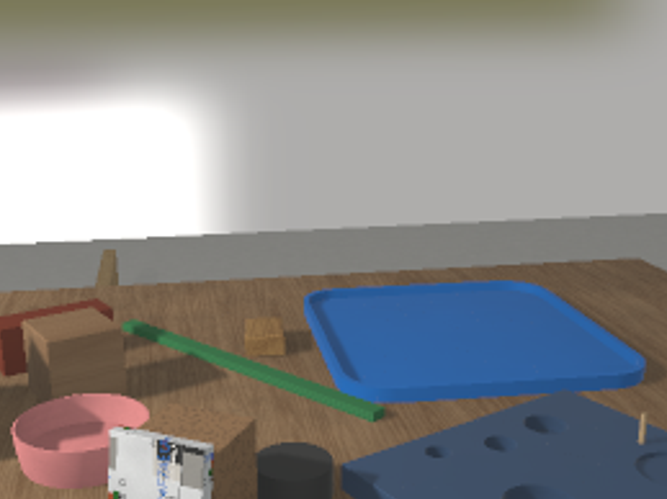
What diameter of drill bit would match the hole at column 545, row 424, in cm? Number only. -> 2.9
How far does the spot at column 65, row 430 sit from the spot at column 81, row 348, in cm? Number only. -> 6.7
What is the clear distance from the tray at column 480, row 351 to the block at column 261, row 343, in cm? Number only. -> 2.8
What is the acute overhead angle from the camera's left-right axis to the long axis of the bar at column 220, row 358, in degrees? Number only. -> 40
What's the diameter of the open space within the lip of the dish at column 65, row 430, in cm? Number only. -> 8.5
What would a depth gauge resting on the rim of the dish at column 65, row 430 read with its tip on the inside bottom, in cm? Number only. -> 2.0
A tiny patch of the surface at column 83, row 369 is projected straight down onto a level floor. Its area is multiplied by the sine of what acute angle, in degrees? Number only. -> 0
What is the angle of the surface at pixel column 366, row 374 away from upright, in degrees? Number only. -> 84
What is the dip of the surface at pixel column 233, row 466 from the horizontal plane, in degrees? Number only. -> 90
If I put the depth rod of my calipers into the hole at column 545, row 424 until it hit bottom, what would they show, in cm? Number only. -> 1.1
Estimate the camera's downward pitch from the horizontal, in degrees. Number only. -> 14
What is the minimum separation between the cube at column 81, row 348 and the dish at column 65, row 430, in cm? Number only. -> 3.1
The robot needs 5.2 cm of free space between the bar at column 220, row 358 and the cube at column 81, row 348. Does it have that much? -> yep
